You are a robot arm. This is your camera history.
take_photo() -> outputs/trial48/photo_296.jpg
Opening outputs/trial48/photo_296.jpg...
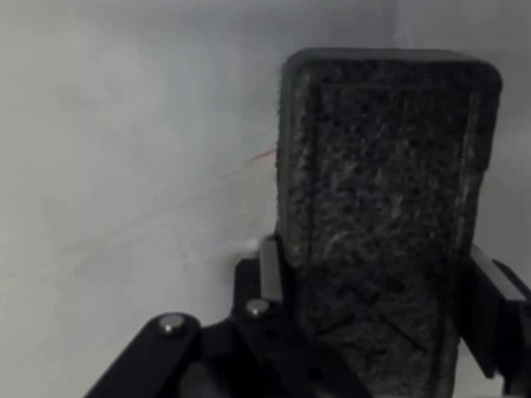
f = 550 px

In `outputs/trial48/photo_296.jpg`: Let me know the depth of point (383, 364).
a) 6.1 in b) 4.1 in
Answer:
a
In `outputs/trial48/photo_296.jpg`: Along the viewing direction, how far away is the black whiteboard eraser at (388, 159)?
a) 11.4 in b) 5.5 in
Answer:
b
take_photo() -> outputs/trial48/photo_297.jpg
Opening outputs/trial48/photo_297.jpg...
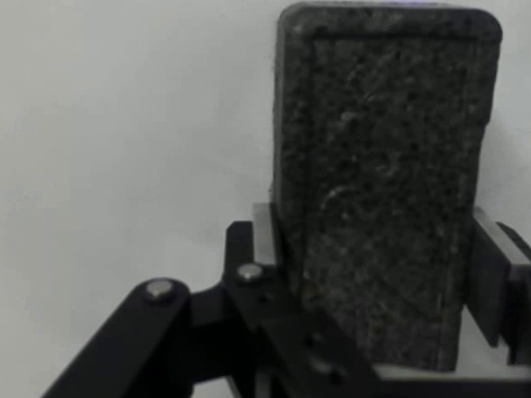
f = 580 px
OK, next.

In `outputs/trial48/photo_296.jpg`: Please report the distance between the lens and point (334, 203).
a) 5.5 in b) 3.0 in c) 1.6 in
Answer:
a
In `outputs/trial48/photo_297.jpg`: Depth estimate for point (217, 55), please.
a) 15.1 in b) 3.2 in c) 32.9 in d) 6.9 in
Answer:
d
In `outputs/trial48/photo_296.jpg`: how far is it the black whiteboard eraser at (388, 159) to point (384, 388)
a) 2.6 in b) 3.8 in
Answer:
a
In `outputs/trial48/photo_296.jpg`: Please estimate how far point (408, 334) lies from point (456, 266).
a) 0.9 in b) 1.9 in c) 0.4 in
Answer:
a
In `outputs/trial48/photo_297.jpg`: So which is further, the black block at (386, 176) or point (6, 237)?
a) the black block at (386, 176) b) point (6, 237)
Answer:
b
